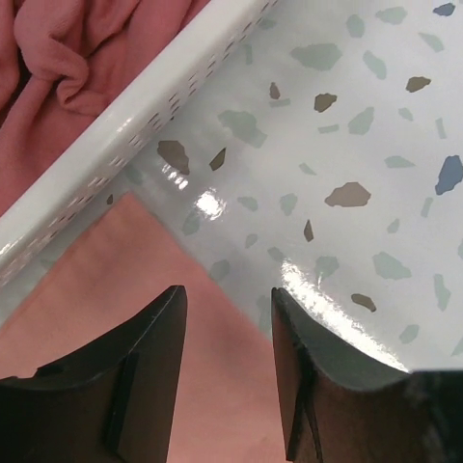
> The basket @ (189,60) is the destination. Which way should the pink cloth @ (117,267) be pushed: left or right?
right
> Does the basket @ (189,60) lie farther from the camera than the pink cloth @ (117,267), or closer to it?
closer
